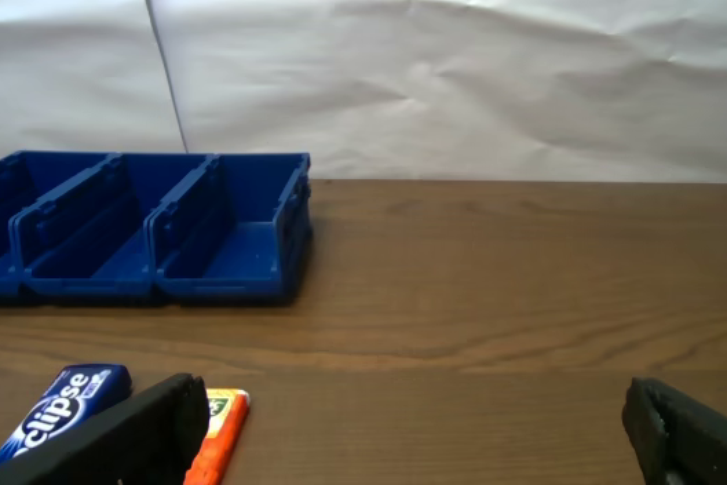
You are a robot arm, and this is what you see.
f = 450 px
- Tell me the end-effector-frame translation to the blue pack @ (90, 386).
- 20.4 cm to the left / 13.3 cm down / 12.1 cm forward
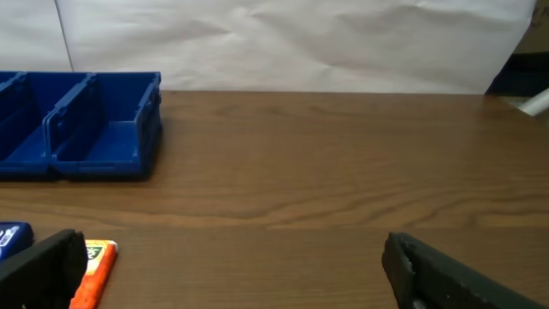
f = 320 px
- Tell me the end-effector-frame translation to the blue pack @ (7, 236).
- 20.1 cm to the left / 13.3 cm down / 12.3 cm forward
